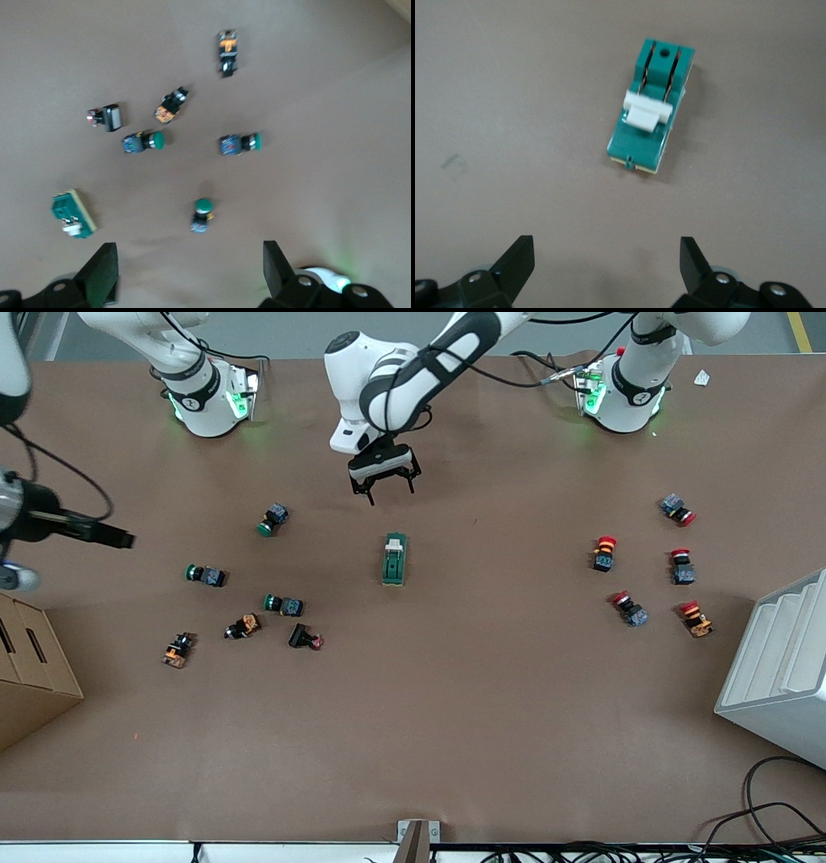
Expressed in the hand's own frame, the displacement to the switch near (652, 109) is 34 mm to the right, 96 mm up and 39 mm forward.
